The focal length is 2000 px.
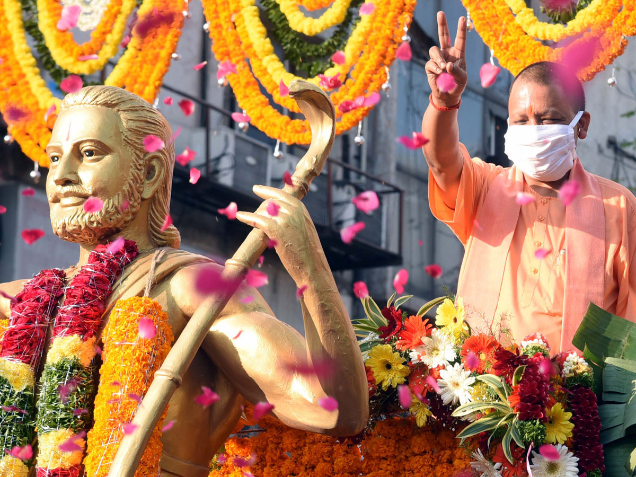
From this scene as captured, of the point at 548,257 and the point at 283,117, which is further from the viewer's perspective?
the point at 283,117

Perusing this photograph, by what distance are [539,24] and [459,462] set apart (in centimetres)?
442

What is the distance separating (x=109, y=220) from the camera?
6497 millimetres

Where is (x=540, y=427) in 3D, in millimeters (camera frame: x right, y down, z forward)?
(660, 561, 5932)

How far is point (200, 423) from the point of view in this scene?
619cm

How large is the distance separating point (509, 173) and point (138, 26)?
5726 millimetres

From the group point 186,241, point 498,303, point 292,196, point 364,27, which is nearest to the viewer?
point 292,196

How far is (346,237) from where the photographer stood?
847 centimetres

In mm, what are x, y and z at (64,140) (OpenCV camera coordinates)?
(-833, -323, 6581)

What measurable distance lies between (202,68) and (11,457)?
16089mm

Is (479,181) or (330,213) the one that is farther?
(330,213)

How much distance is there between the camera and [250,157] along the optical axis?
22419 millimetres

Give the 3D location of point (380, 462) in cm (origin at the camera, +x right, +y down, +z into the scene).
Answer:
(20, 73, 652)

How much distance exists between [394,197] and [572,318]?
2019cm

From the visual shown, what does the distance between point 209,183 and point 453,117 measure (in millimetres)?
13858

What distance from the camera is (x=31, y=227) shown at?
1802 cm

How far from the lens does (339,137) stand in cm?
2549

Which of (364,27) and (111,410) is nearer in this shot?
(111,410)

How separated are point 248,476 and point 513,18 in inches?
176

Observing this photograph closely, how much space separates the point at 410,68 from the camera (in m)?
27.4

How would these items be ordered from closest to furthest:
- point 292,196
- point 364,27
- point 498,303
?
point 292,196 < point 498,303 < point 364,27

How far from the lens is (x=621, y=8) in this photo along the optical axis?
9.91m

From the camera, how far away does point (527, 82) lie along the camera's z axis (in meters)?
7.33
